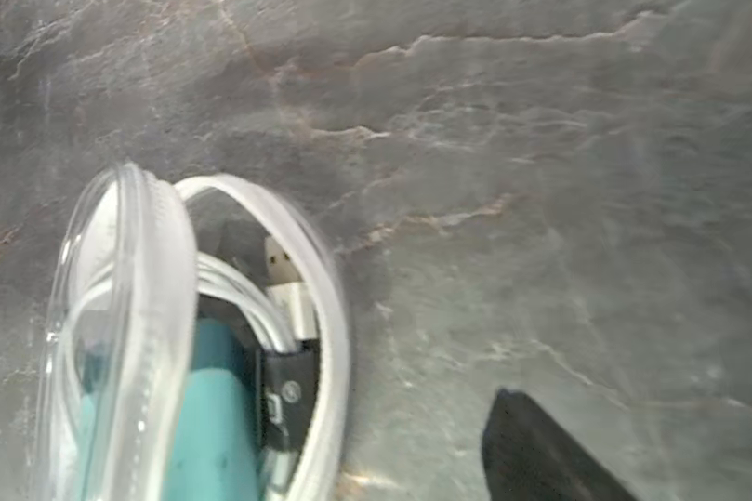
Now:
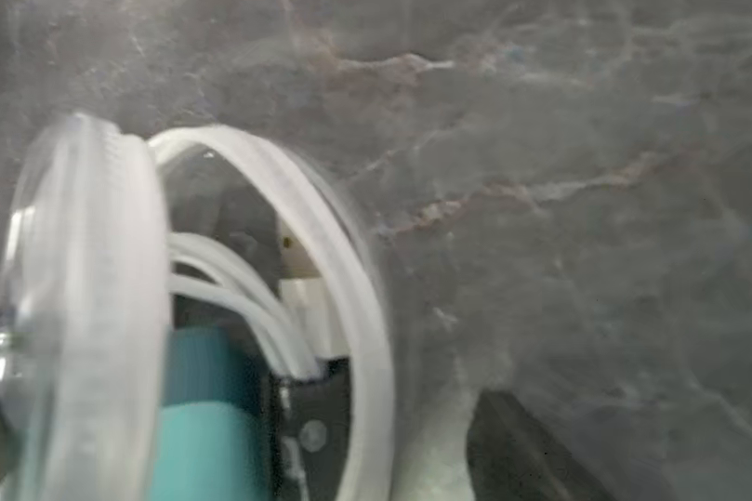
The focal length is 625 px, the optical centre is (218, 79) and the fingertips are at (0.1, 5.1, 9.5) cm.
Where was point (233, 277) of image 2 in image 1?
[236, 283]
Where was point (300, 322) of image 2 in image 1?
[283, 314]
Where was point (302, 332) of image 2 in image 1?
[285, 321]
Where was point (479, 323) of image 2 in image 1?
[405, 311]
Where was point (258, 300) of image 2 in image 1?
[254, 298]
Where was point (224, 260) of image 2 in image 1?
[227, 272]
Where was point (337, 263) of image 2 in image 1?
[313, 273]
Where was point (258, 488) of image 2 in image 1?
[251, 432]
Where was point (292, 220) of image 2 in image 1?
[283, 243]
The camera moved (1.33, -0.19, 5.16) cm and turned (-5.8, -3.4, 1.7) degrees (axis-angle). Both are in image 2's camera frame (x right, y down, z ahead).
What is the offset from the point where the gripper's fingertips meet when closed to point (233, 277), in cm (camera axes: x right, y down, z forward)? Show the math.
Match in image 1: (236, 283)
Lens distortion: small
Without the rotation = (236, 283) rotated by (5.8, 3.4, -1.7) degrees = (277, 214)
Parallax in y = 214 - 277 = -63 px
Pixels from centre = 214 - 79 = 135 px
Depth = (focal length · move down - pixels from centre · move ahead) / parallax = (625 · (-0.19) - 135 · 5.16) / (-63) = (-118.75 - 696.6) / (-63) = -815.35 / (-63) = 12.9 cm
Right of the camera ≈ 0.3 cm
Down from the camera ≈ 3.9 cm
Offset = (right, down, depth) - fingertips = (0.3, 3.9, 12.9) - (0.1, 5.1, 9.5) = (0.2, -1.2, 3.4) cm
Between the fingers? no
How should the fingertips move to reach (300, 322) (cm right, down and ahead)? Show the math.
Match in image 1: (283, 314)
Lens distortion: small
Without the rotation = (283, 314) rotated by (5.8, 3.4, -1.7) degrees = (324, 243)
Parallax in y = 243 - 322 = -79 px
Pixels from centre = 243 - 79 = 164 px
Depth = (focal length · move down - pixels from centre · move ahead) / parallax = (625 · (-0.19) - 164 · 5.16) / (-79) = (-118.75 - 846.24) / (-79) = -964.99 / (-79) = 12.2 cm
Right of the camera ≈ 1.6 cm
Down from the camera ≈ 4.4 cm
Offset = (right, down, depth) - fingertips = (1.6, 4.4, 12.2) - (0.1, 5.1, 9.5) = (1.5, -0.7, 2.7) cm
Between the fingers? no
